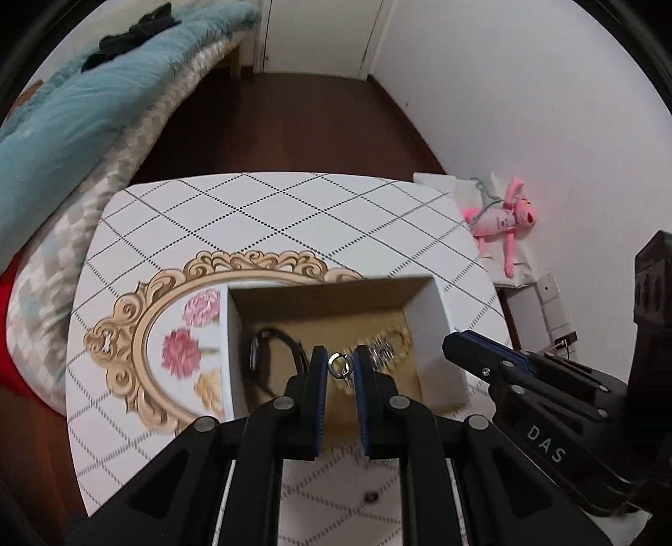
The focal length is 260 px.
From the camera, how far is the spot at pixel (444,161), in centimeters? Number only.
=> 105.5
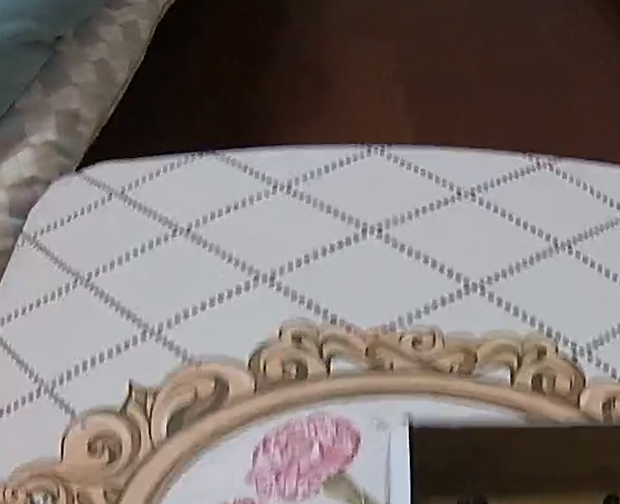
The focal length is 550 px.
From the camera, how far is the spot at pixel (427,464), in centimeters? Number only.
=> 17.7
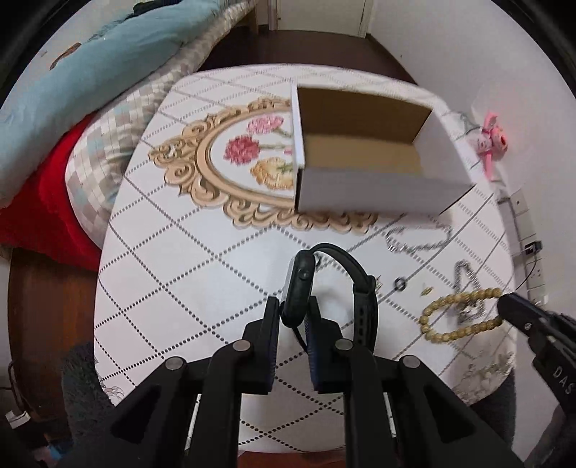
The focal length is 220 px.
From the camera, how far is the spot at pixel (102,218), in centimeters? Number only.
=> 24.4
